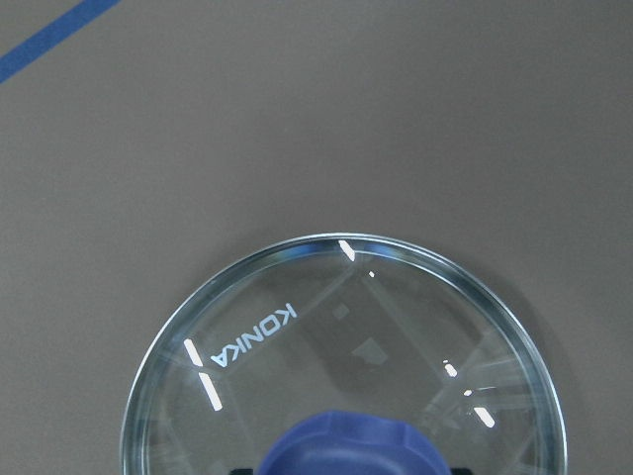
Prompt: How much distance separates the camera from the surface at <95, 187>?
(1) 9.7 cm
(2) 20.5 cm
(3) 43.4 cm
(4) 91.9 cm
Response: 2

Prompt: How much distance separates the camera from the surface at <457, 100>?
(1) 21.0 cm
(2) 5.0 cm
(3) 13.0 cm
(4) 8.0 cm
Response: 1

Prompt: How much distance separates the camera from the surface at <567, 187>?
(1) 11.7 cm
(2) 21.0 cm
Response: 2

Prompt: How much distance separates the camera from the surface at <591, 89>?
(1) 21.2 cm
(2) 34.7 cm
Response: 1

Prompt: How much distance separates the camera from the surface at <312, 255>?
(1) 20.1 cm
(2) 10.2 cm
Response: 1

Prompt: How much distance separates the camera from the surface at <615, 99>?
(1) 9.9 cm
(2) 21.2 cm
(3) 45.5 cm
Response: 2

